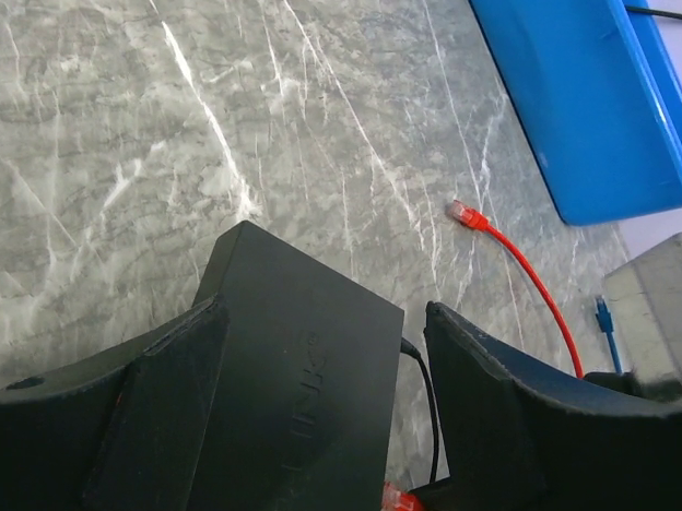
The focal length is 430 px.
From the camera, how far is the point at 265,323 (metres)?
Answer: Around 0.167 metres.
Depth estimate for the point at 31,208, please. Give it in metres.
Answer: 0.149 metres or so.
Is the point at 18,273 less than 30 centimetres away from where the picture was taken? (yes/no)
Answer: Yes.
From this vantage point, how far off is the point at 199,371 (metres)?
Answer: Looks like 0.120 metres.
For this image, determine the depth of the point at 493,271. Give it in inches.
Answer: Approximately 13.8 inches.
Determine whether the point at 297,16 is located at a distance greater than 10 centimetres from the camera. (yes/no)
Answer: Yes.
